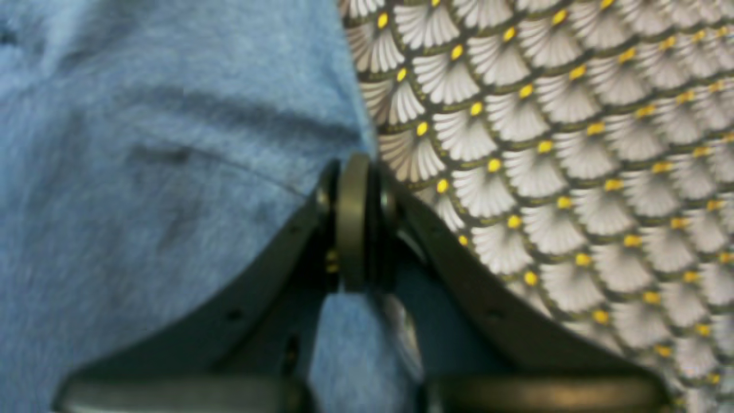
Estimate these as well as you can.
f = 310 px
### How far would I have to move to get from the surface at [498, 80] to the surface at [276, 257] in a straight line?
5.2 inches

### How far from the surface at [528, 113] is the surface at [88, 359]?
8.7 inches

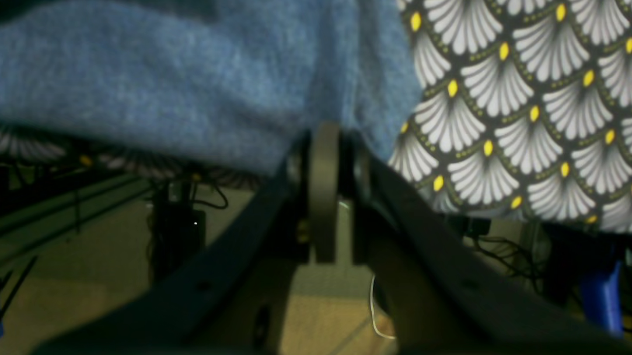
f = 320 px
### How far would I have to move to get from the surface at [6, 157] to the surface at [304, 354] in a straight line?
42.8 inches

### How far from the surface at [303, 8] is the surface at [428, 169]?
3.1 inches

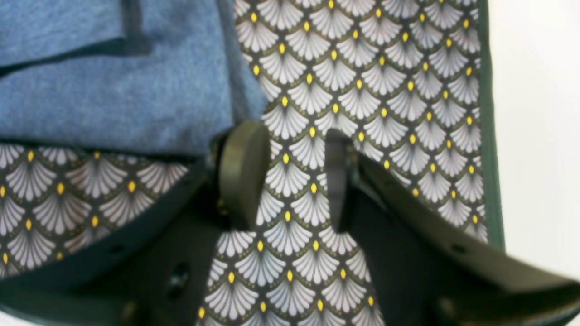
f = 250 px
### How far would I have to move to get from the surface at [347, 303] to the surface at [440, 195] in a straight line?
4.3 inches

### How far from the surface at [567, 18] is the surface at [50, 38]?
17.7 inches

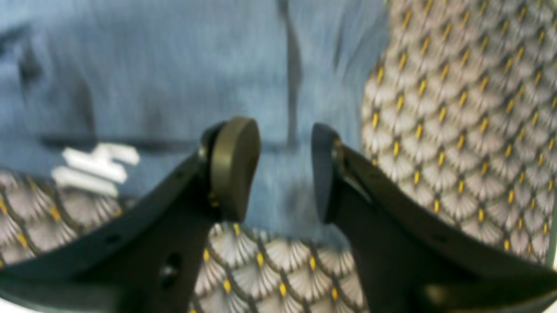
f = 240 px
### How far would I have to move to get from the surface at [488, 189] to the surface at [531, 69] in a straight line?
5.3 inches

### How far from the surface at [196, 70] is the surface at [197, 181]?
4.7 inches

